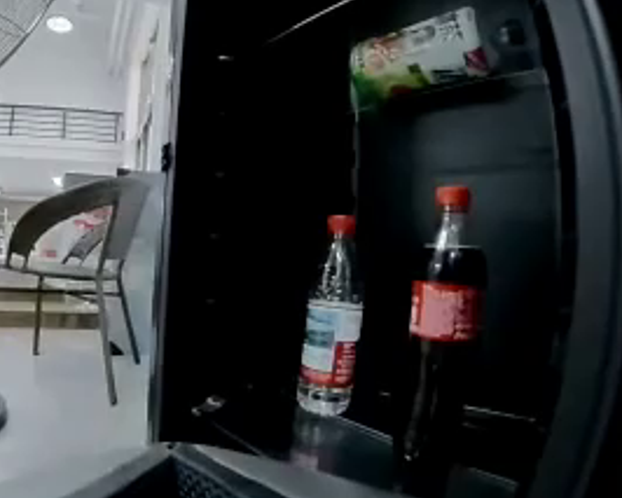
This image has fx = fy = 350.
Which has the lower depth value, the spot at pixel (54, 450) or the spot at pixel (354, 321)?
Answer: The spot at pixel (354, 321).
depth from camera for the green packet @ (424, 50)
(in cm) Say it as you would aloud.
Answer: Forty-four centimetres.
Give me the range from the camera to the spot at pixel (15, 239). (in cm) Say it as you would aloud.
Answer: Seventy-three centimetres.
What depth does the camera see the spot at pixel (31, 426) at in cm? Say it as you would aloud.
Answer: Sixty centimetres.
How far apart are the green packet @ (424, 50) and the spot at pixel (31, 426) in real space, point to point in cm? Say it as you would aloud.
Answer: One hundred six centimetres.
